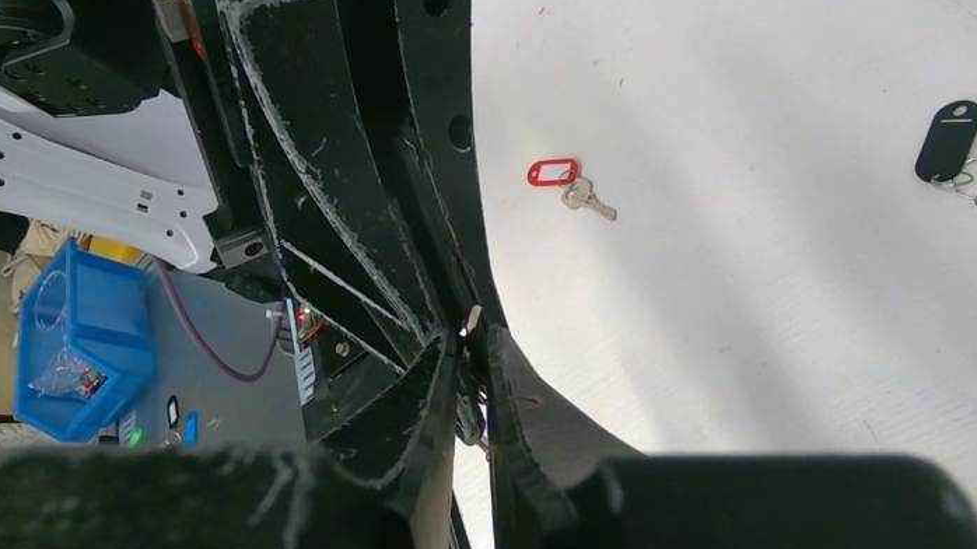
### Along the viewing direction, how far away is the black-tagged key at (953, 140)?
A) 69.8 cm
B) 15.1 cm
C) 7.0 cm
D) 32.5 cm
D

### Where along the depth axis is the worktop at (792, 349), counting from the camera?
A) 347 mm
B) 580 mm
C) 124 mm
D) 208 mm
A

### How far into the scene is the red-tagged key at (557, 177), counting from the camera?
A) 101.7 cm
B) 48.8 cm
B

